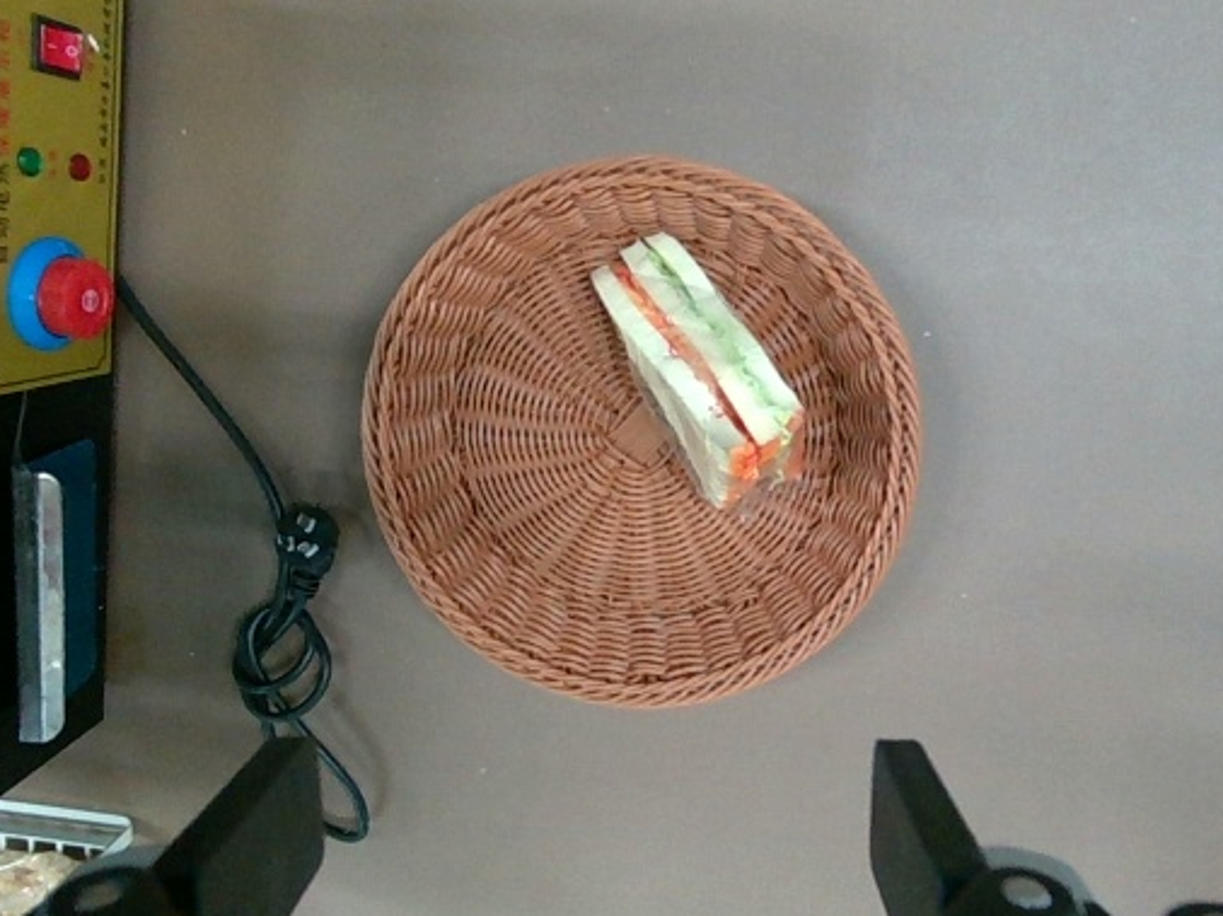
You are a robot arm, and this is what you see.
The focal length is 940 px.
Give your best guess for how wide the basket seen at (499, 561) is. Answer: 29.1 cm.
